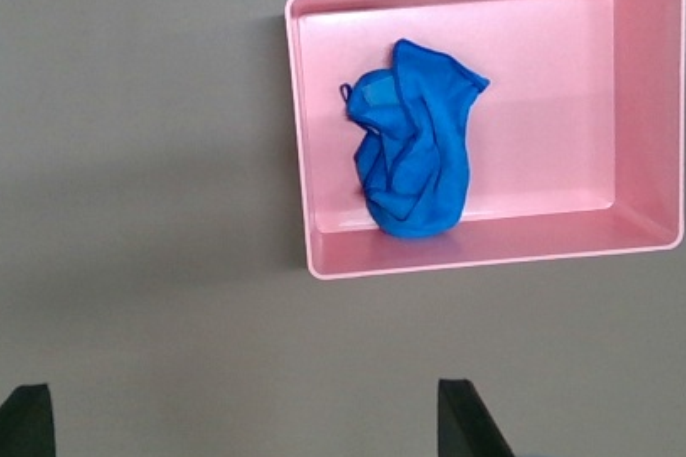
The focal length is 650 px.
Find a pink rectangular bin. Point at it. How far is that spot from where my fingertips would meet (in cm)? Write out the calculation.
Where the fingertips would meet: at (246, 393), depth ≈ 16.4 cm
Pink rectangular bin: at (575, 123), depth ≈ 63.6 cm
Ahead = object depth − fingertip depth = 63.6 − 16.4 = 47.2 cm
Right of the fingertips ≈ 29.1 cm
Down from the fingertips ≈ -9.1 cm
Distance = √(ahead² + right² + down²) = √(47.2² + 29.1² + (-9.1)²) = 56.2 cm
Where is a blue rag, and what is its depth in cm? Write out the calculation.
Pixel: (410, 107)
Edges: (386, 232), (422, 48)
Size in pixels = √((422 − 386)² + (232 − 48)²) = 187 px
Actual size ≈ 17.8 cm
Depth = focal length × actual size / size in pixels = 650 × 17.8 / 187 = 61.9 cm
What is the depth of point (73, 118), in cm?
63.6
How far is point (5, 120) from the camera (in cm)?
63.7
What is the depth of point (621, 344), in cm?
67.5
